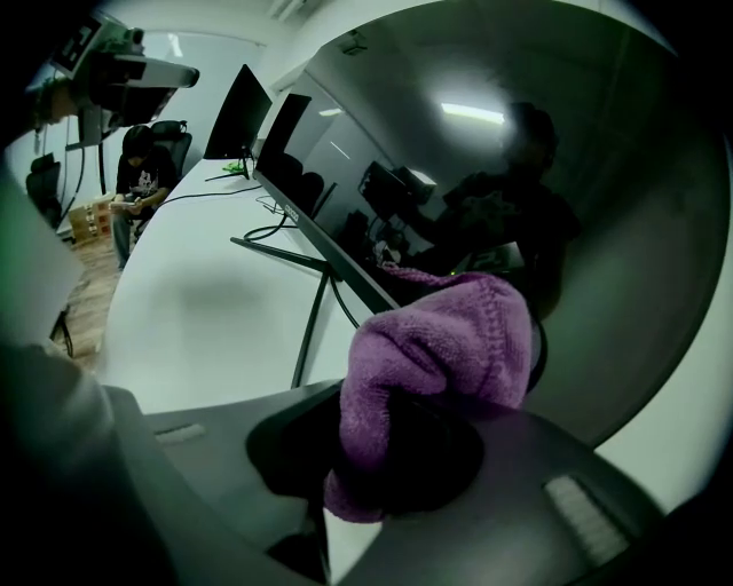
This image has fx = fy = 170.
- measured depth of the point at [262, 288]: 23.4 centimeters
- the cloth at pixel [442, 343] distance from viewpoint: 7.2 centimeters
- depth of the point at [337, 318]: 24.0 centimeters
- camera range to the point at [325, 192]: 14.8 centimeters
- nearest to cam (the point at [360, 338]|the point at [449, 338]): the point at [449, 338]
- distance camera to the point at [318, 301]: 23.1 centimeters
